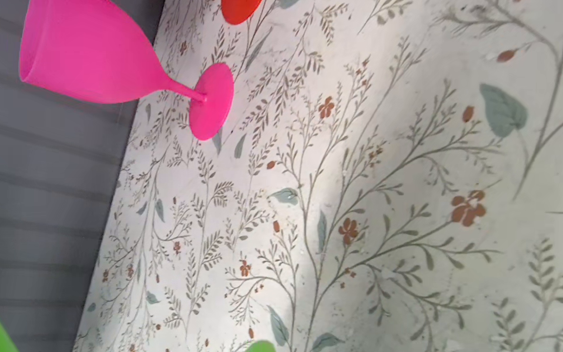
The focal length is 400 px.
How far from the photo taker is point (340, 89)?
11.95 inches

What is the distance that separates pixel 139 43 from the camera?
33.7cm

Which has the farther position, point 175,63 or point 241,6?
point 175,63

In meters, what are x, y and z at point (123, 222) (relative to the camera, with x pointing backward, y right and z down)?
(-0.516, -0.213, 0.060)

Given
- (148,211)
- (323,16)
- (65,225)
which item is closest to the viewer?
(323,16)

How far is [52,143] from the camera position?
1.736 feet

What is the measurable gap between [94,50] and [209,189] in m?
0.15

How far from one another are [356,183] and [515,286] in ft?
0.36

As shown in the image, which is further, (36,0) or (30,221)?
(30,221)

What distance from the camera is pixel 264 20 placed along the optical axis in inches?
15.12

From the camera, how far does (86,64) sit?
30.4 centimetres

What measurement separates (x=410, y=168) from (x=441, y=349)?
0.329 feet

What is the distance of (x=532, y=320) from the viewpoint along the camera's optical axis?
189 mm

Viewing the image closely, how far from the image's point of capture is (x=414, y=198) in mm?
244

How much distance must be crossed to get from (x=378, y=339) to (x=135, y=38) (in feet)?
0.93

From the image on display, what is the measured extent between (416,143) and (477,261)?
0.07 meters

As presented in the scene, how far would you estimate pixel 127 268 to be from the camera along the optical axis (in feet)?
1.58

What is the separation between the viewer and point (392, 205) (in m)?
0.25

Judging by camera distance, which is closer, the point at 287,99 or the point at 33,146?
the point at 287,99

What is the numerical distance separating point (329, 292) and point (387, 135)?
0.10m

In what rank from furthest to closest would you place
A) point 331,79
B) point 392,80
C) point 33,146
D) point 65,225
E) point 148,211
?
point 65,225 → point 33,146 → point 148,211 → point 331,79 → point 392,80

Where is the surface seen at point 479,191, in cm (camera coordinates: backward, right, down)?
(-22.1, 10.5, 0.9)

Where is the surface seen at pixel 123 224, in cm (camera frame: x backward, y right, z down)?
(-51.5, -21.3, 6.3)
